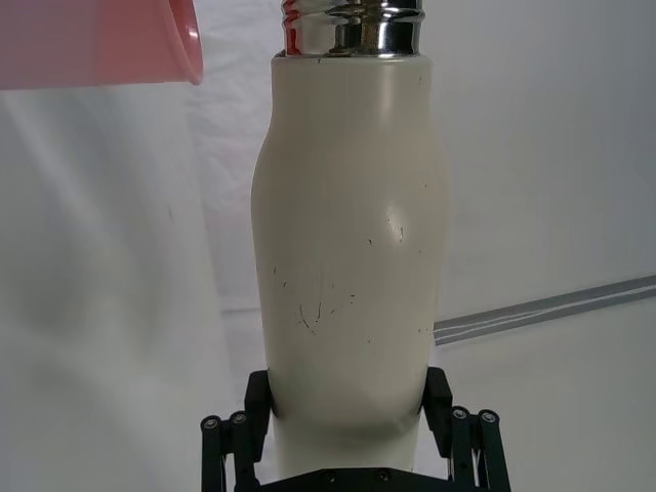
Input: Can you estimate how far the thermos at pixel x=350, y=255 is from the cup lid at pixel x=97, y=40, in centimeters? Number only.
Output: 9.1
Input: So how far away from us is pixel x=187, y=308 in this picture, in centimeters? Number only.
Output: 38.7
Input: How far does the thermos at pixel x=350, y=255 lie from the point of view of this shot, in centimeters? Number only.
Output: 11.4
